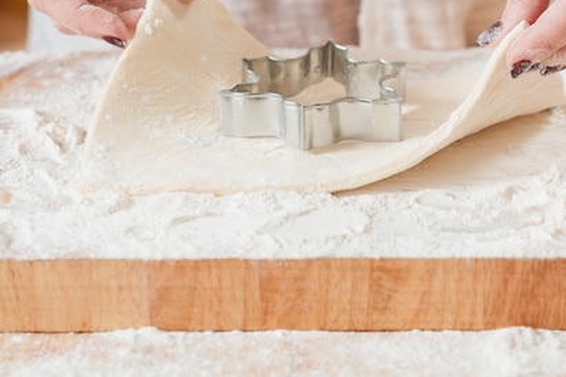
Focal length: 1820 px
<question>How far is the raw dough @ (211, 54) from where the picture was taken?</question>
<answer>Looks like 100.6 centimeters.</answer>
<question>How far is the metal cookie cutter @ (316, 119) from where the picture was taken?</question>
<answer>Looks like 91.9 centimeters.</answer>
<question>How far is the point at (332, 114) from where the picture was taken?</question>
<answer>Looks like 92.7 centimeters.</answer>
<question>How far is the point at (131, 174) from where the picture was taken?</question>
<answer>Looks like 88.9 centimeters.</answer>
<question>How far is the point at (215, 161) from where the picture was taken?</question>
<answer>Looks like 90.3 centimeters.</answer>
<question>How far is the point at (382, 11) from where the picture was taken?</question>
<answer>Looks like 119.7 centimeters.</answer>
